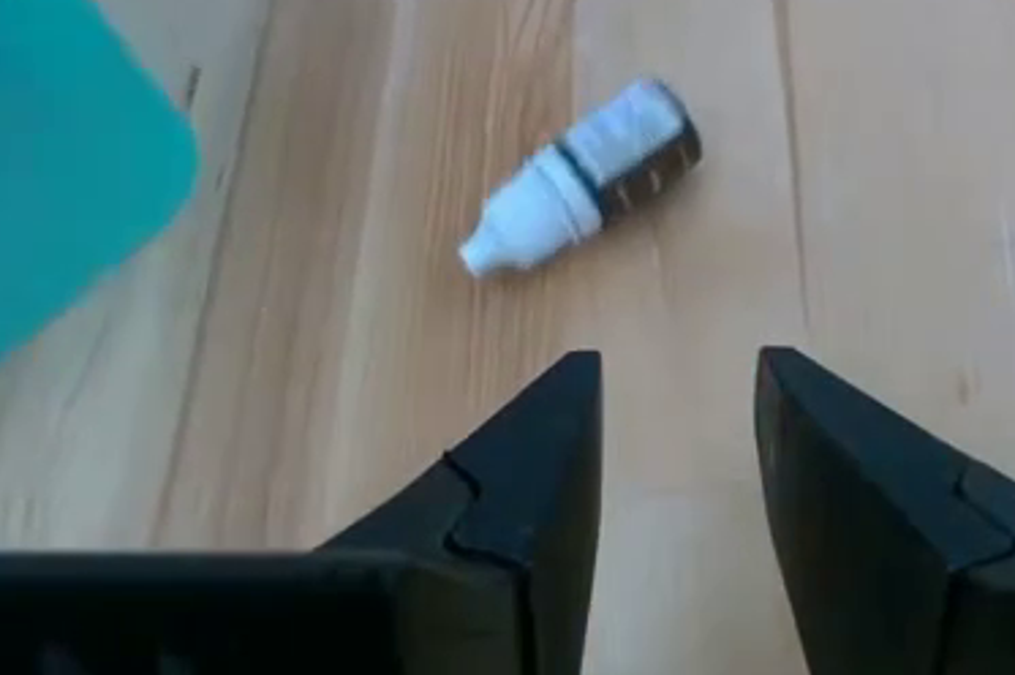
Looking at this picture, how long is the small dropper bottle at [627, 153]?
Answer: 4.8 centimeters
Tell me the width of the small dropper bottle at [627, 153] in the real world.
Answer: 1.8 centimeters
